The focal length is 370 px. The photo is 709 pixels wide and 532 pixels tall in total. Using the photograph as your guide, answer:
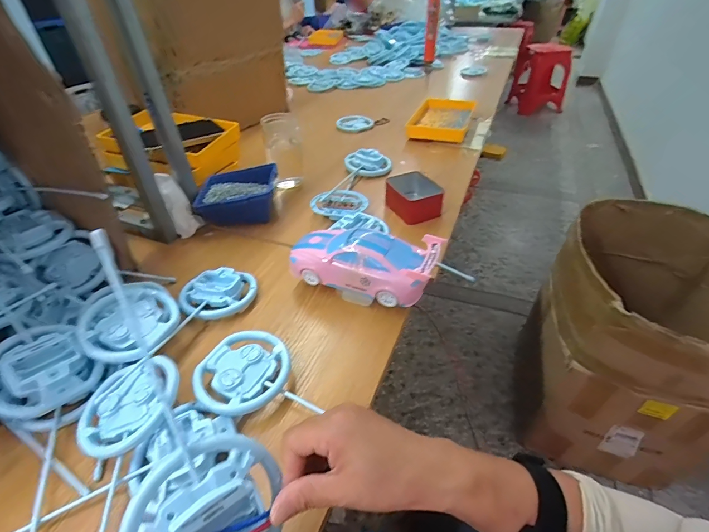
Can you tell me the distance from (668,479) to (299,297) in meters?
1.124

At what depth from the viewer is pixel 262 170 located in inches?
27.37

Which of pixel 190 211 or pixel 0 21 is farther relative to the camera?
pixel 190 211

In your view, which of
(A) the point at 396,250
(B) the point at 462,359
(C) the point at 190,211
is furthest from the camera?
(B) the point at 462,359

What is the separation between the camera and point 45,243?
0.507m

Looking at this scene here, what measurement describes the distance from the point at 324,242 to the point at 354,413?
280 mm

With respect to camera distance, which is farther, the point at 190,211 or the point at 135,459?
the point at 190,211

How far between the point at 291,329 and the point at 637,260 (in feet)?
3.363

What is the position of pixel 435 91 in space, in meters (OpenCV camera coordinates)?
(0.315, -0.678, 1.432)

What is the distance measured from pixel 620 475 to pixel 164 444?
117.4cm

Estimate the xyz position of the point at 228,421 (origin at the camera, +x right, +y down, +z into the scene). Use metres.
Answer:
(-0.130, 0.160, 0.379)

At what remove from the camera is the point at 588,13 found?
1.913 metres

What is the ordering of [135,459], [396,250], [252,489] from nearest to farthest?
[252,489]
[135,459]
[396,250]

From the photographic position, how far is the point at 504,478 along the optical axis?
0.870 feet

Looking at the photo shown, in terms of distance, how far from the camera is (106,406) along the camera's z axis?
387 mm

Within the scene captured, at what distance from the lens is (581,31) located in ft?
6.760

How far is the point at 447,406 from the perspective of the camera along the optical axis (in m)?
1.188

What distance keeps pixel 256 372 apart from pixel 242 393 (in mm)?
28

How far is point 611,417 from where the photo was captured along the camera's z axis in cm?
85.8

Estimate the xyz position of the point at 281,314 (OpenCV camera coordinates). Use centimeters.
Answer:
(-10.1, 6.7, 51.0)

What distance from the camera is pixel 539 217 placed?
1727mm

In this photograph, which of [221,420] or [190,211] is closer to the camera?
[221,420]

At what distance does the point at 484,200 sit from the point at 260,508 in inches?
69.70
